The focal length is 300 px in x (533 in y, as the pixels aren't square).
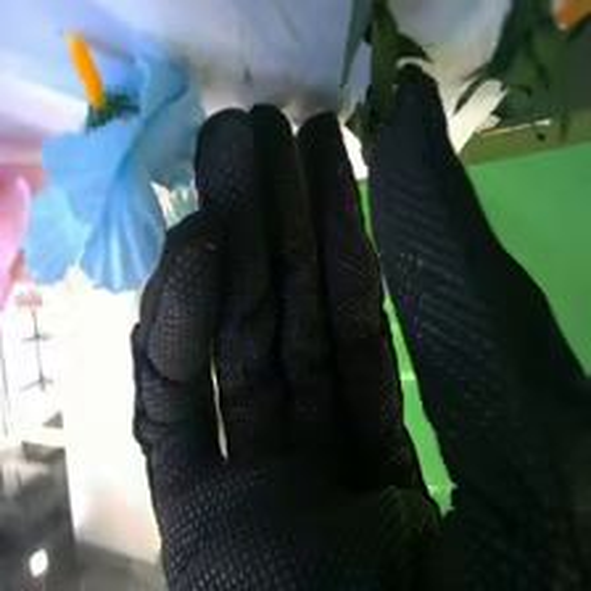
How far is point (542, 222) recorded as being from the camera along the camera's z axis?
99.9 centimetres

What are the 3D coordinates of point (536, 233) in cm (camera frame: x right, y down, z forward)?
(81.3, -11.5, 100.6)

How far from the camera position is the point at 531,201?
3.305 feet

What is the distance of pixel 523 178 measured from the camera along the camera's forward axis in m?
1.013

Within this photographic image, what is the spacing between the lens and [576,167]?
3.132 ft

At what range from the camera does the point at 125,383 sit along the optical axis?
8.922 feet

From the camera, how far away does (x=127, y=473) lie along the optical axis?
2795mm

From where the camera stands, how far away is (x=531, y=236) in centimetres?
101.3

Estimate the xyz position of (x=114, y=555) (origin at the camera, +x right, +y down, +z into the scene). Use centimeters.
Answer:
(-182.8, 146.9, 294.0)

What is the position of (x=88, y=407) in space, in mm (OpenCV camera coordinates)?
(-2049, 628, 2883)

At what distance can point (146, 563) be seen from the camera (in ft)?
9.350

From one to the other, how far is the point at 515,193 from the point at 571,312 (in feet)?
0.915

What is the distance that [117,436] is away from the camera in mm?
2797
